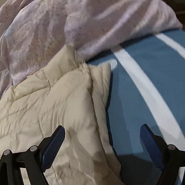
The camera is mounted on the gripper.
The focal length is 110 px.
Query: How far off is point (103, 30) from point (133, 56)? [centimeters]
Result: About 9.2cm
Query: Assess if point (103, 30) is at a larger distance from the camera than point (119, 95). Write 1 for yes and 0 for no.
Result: 1
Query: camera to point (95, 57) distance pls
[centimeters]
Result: About 26.0cm
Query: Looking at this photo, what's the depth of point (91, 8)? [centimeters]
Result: About 17.4cm
